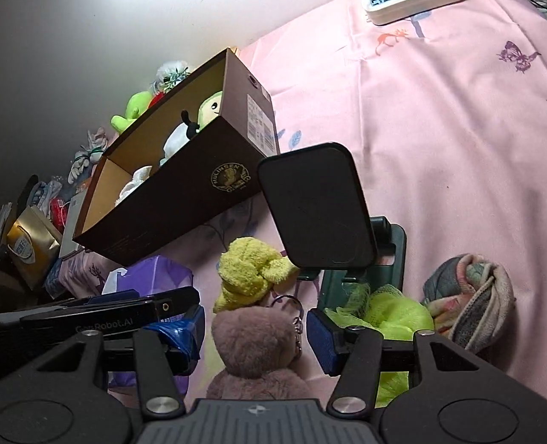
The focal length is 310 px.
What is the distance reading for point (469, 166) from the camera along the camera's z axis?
0.763ft

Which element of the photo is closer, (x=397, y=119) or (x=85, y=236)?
(x=397, y=119)

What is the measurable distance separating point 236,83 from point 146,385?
37.6cm

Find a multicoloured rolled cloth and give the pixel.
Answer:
(472, 298)

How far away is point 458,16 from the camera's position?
0.325 meters

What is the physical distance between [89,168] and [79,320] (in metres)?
0.998

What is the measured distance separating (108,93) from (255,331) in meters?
0.888

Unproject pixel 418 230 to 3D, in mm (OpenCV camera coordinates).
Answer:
(117, 6, 238)

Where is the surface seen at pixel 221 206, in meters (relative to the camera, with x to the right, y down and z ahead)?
(-0.064, -0.020, 0.394)

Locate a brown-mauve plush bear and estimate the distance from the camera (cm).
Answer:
(255, 353), 21.6 cm

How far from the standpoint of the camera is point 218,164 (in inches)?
13.26

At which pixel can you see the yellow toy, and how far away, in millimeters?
(250, 277), 274 millimeters

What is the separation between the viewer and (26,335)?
0.426 ft

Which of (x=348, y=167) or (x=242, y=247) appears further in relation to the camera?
(x=242, y=247)

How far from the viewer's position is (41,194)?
92.5 cm

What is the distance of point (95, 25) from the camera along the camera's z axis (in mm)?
607

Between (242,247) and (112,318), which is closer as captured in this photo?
(112,318)

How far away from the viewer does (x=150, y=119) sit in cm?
50.0

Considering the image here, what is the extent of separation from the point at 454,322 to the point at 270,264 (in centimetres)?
17.1

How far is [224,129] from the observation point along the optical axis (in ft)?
1.004
